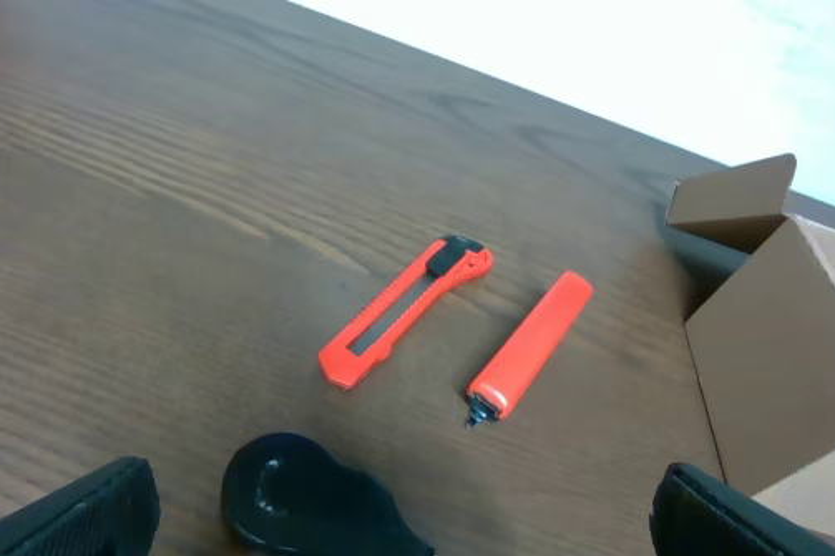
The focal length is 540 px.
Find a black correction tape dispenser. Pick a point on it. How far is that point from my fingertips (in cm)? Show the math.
Where the fingertips would meet: pixel (397, 490), depth ≈ 9.5 cm
Black correction tape dispenser: pixel (317, 513), depth ≈ 20.4 cm
Ahead = object depth - fingertip depth = 20.4 - 9.5 = 10.9 cm
Right of the fingertips ≈ -3.1 cm
Down from the fingertips ≈ 4.7 cm
Straight-line distance = √(ahead² + right² + down²) = √(10.9² + (-3.1)² + 4.7²) = 12.3 cm
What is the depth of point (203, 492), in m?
0.213
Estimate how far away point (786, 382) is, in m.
0.267
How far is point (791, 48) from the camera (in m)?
0.505
